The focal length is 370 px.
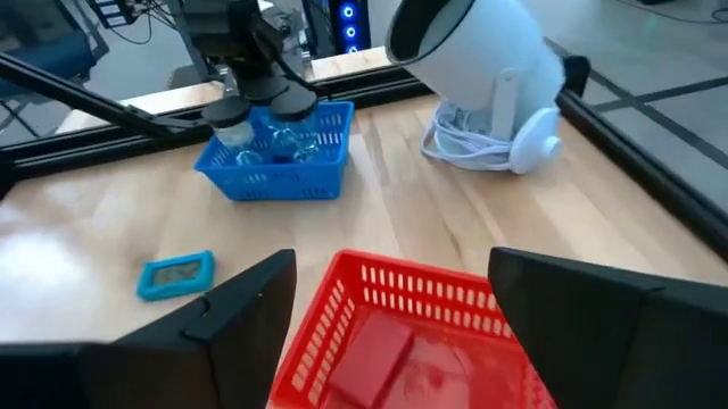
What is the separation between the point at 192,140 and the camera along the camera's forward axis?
1.648ft

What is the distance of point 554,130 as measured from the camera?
35.3 centimetres

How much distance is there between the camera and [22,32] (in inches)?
71.81

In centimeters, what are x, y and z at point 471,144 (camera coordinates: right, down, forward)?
(11.0, -5.9, 37.4)

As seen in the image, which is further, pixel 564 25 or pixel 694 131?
pixel 564 25

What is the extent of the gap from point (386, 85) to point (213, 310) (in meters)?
0.488

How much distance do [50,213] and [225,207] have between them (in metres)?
0.227

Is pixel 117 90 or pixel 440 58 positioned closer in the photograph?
pixel 440 58

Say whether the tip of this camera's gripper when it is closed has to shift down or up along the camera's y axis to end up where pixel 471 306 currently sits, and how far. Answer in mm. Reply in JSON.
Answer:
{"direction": "down", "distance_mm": 54}

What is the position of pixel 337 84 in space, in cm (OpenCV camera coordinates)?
(-3.7, -17.4, 54.6)

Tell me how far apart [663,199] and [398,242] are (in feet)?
0.794

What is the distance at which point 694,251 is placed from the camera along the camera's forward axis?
0.297 meters

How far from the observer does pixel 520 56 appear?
31.4 cm

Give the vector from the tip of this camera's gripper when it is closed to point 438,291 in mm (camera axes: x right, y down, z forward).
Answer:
(43, 44, 153)

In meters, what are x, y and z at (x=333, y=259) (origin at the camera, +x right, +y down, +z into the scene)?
(-0.021, 0.041, 0.266)

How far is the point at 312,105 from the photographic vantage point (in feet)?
1.119

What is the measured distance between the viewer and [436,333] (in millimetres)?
274

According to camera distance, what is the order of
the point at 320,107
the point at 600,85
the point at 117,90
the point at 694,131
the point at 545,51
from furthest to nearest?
the point at 117,90
the point at 600,85
the point at 694,131
the point at 320,107
the point at 545,51

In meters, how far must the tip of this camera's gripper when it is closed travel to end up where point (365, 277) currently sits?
0.173

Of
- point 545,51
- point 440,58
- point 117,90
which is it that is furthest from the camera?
point 117,90

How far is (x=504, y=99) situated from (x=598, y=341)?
30.3 cm

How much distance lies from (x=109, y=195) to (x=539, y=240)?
0.483m

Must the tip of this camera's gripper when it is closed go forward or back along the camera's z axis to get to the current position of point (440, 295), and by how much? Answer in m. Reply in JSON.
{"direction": "forward", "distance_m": 0.154}

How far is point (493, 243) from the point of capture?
32.9cm

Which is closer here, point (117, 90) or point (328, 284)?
point (328, 284)

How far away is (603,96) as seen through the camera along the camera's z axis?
1.948 m
